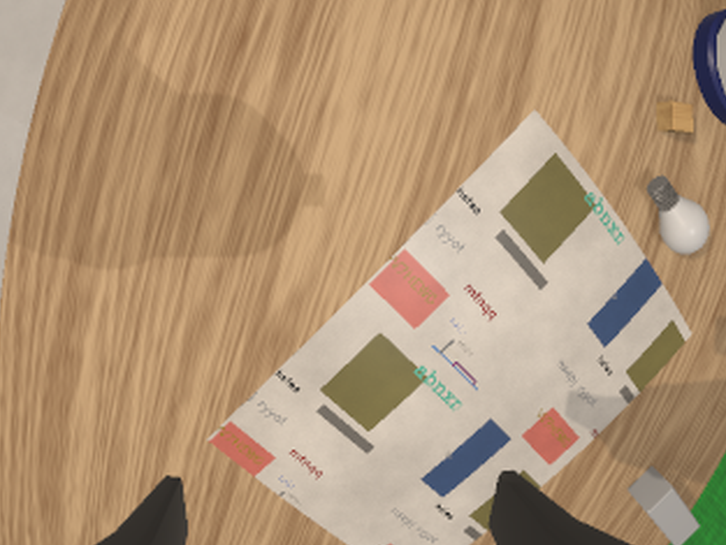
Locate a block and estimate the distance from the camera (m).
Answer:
[673,117], 0.282 m

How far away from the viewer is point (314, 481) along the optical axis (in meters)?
0.329

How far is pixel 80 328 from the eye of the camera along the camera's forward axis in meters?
0.291

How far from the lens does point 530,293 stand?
0.315 m

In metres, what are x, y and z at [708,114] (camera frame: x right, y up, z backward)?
(0.253, 0.115, -0.303)

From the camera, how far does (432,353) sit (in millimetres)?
317

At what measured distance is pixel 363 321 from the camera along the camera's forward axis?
1.010ft

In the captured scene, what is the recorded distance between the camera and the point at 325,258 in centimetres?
29.8

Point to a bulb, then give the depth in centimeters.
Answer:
(678, 219), 28.6 centimeters

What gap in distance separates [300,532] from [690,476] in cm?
34.2

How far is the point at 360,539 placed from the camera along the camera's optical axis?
13.53 inches

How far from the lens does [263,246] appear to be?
29.3cm

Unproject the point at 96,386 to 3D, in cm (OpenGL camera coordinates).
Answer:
(-17.6, -7.5, -30.0)
